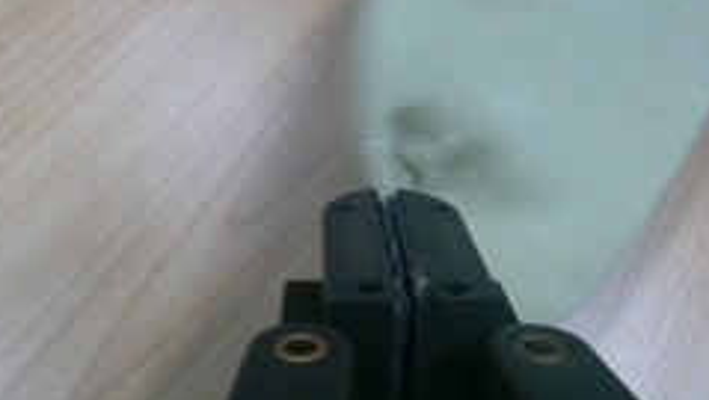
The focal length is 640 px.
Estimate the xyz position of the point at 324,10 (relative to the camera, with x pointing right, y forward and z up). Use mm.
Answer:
(-8, 175, 51)

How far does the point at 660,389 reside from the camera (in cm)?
13.9

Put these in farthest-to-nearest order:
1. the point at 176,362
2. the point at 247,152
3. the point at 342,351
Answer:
the point at 247,152 > the point at 176,362 > the point at 342,351

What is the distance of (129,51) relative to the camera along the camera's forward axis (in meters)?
0.158

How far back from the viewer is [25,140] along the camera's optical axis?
0.465 ft

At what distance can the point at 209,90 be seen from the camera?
15.6 centimetres

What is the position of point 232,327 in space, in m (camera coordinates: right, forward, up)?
(-0.025, 0.130, -0.026)

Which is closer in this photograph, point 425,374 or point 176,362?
point 425,374

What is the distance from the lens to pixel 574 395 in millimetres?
64

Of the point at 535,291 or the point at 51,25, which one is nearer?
the point at 535,291

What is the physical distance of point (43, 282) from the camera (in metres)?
0.127

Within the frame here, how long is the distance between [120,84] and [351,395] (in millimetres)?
114

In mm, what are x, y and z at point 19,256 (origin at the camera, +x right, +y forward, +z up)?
(-70, 129, -12)

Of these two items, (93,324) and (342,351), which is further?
(93,324)

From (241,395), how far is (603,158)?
11.7cm

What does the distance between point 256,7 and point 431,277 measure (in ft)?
0.374

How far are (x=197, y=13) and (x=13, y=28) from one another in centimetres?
4.5

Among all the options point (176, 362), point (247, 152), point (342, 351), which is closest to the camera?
point (342, 351)

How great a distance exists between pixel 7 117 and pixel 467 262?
0.374 feet

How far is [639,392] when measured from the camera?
138 millimetres

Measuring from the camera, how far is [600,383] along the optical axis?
0.066 m

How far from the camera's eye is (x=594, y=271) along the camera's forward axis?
0.139 metres

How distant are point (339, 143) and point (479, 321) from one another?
0.277 ft
